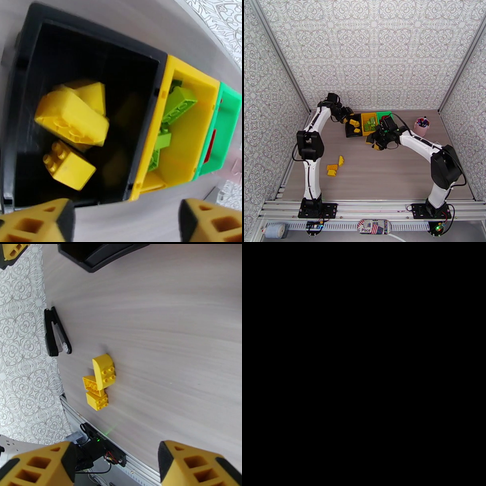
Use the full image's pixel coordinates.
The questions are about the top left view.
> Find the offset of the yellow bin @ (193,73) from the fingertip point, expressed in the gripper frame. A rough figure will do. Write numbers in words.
right by three inches, up by one inch, forward by five inches
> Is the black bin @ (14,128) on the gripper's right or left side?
left
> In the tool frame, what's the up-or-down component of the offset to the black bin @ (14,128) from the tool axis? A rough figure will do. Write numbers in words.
up by one inch
